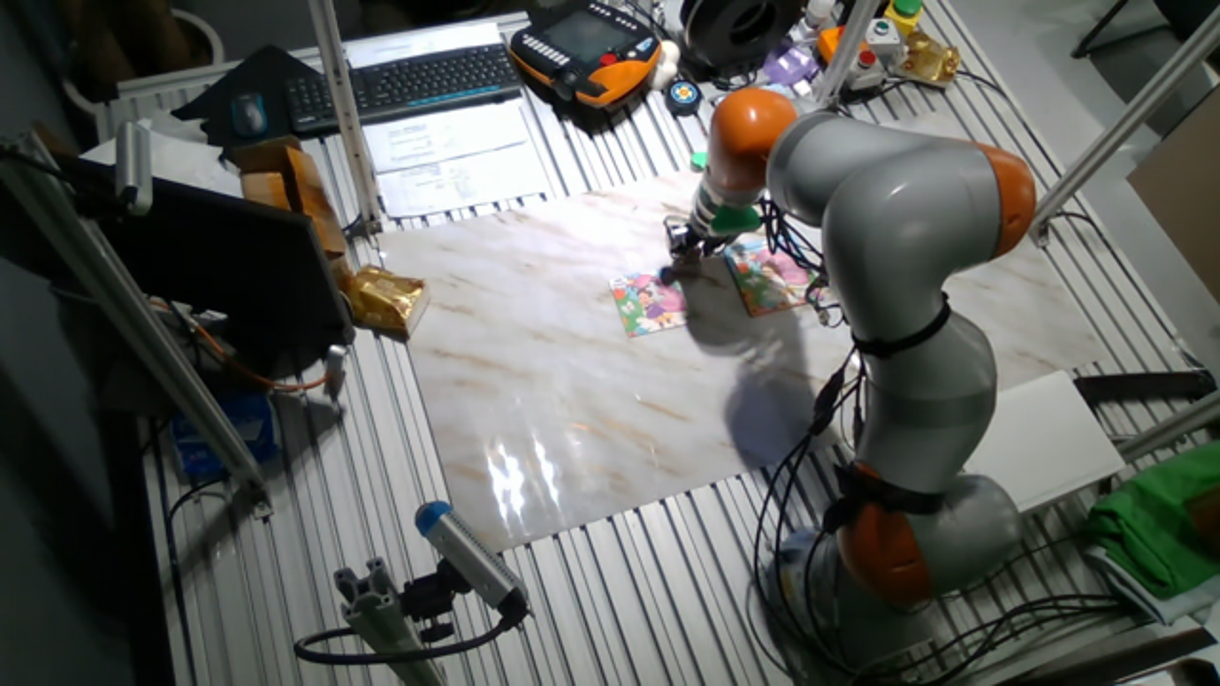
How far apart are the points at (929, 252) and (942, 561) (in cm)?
35.0
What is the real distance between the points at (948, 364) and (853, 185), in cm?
20.7
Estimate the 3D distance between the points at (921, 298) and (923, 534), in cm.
26.7
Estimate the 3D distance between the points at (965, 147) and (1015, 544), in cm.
45.7
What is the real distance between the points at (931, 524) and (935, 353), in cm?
19.7
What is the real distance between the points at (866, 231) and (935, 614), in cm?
46.2
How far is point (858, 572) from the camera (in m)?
0.967
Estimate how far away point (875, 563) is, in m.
0.954
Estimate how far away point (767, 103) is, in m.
1.159
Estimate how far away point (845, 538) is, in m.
0.977
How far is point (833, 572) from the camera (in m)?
1.002
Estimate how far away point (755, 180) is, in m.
1.219
